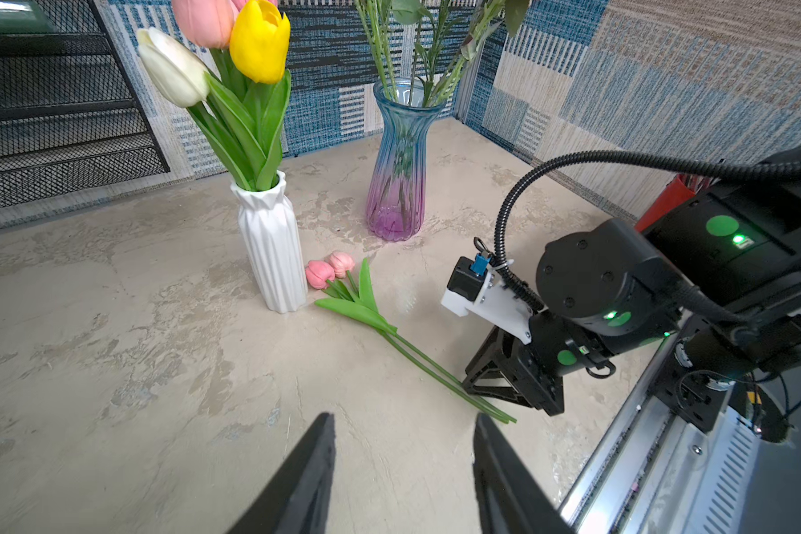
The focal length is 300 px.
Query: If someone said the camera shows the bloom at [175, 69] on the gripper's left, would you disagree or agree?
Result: agree
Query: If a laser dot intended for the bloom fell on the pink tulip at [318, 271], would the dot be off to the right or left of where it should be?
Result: right
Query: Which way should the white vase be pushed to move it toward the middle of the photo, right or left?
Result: right
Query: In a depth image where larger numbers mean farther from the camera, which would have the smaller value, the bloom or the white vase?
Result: the bloom
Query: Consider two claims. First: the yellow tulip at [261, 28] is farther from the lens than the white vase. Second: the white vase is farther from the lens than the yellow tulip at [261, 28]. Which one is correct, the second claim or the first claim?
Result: the second claim
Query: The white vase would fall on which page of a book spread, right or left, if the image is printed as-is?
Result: left
